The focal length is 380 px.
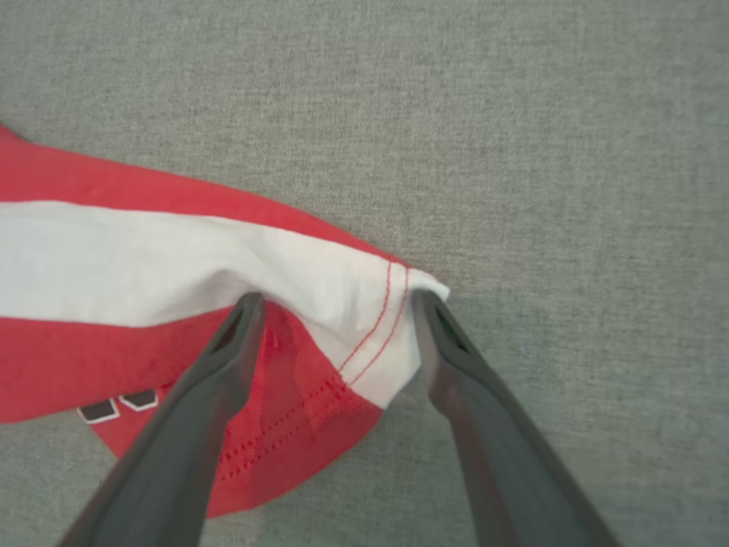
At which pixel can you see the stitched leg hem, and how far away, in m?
(383,333), 0.108 m

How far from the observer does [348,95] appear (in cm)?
12.0

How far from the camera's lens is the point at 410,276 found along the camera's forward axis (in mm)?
109

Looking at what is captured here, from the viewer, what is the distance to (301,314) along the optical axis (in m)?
0.107

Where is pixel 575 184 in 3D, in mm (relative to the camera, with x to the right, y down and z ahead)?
(59, -25, 111)

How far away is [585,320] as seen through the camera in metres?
0.108

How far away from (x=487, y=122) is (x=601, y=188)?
3.7cm

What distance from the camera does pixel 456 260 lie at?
4.39 inches

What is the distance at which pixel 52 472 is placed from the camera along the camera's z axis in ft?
0.388

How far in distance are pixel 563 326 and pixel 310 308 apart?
7.0 cm

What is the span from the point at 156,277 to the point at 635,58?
0.157m

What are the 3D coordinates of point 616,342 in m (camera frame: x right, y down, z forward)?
(0.067, 0.018, 0.107)

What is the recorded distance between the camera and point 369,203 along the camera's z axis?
0.378 ft

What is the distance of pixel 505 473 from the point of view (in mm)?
62

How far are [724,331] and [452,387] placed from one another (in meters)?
0.082
